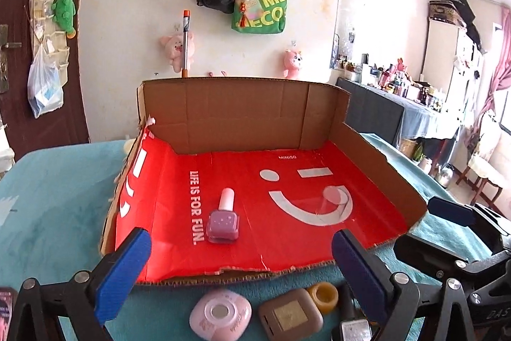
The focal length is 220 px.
If a person carried the purple nail polish bottle to the brown case located at (280, 336), would they be moving it farther from the camera or closer to the camera? -> closer
Is the pink case located at (219, 319) a place that the purple nail polish bottle reaches by moving closer to the camera or farther from the camera? -> closer
Is the measured width of the purple nail polish bottle above 2 cm? Return a boolean. -> True
If the robot picked up the pink case located at (219, 319) and carried it over to the purple nail polish bottle, would it move up or down in the image? -> up
With the purple nail polish bottle as the fixed target, is the brown case located at (280, 336) moved down or up in the image? -> up
